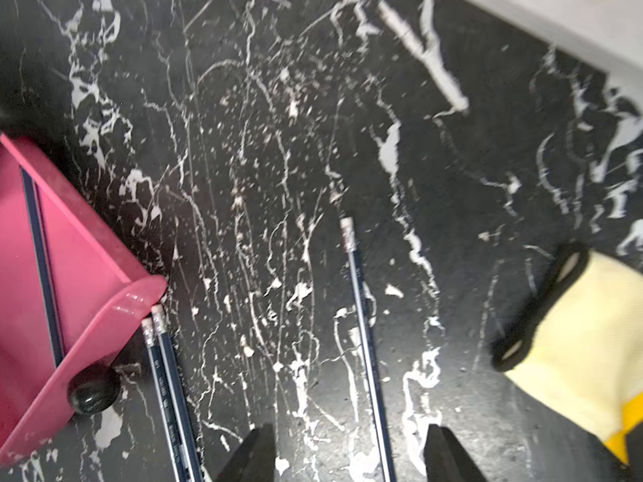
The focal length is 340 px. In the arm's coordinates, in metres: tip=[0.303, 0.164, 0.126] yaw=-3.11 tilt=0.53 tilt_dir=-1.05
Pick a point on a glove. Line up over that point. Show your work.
Glove: at (618, 342)
Going straight down, the gripper lands at: (403, 338)
Error right in the picture ≈ 0.106 m
Error up in the picture ≈ 0.009 m
Picture right, in the arm's axes = (cos(yaw), sin(yaw)) = (cos(-3.11), sin(-3.11)) = (-1.000, -0.032)
Picture up, in the arm's axes = (-sin(yaw), cos(yaw)) = (0.032, -1.000)
Move = error right × picture right + error up × picture up = 0.106 × (-1.000, -0.032) + 0.009 × (0.032, -1.000) = (-0.106, -0.012) m
Target = tip + move = (0.303, 0.164) + (-0.106, -0.012) = (0.197, 0.152) m
Distance to move = √((-0.106)² + (-0.012)²) = 0.107 m
Lined up already (within 0.02 m)? 0.107 ≥ 0.02, so no
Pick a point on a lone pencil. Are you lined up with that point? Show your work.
Lone pencil: at (369, 363)
Going straight down, the gripper lands at: (403, 338)
Error right in the picture ≈ -0.020 m
Error up in the picture ≈ -0.014 m
Picture right, in the arm's axes = (cos(yaw), sin(yaw)) = (cos(-3.11), sin(-3.11)) = (-1.000, -0.032)
Picture up, in the arm's axes = (-sin(yaw), cos(yaw)) = (0.032, -1.000)
Move = error right × picture right + error up × picture up = -0.020 × (-1.000, -0.032) + (-0.014) × (0.032, -1.000) = (0.020, 0.015) m
Target = tip + move = (0.303, 0.164) + (0.020, 0.015) = (0.323, 0.179) m
Distance to move = √(0.020² + 0.015²) = 0.025 m
Lined up (within 0.02 m)? 0.025 ≥ 0.02, so no
